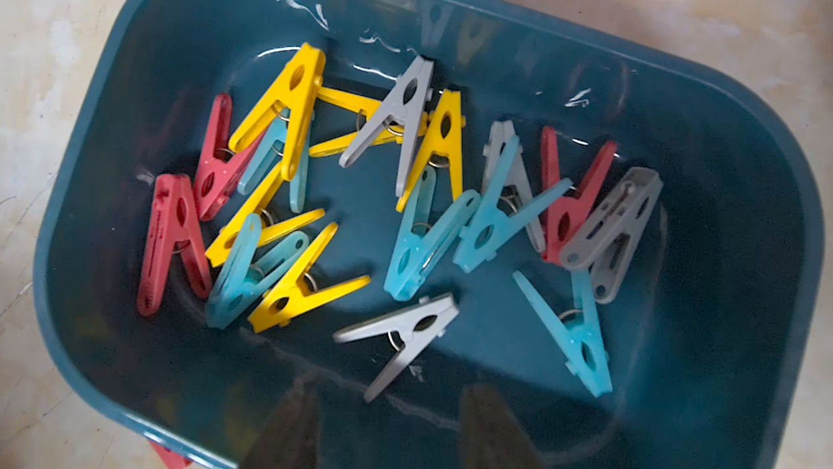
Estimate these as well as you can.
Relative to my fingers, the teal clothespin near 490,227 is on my right.
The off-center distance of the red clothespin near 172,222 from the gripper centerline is 0.095 m left.
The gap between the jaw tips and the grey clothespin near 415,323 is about 0.101 m.
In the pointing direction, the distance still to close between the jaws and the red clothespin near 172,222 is 0.101 m.
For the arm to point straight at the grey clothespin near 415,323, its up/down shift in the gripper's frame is 0.054 m down.
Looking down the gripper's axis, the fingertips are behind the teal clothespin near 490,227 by 0.096 m.
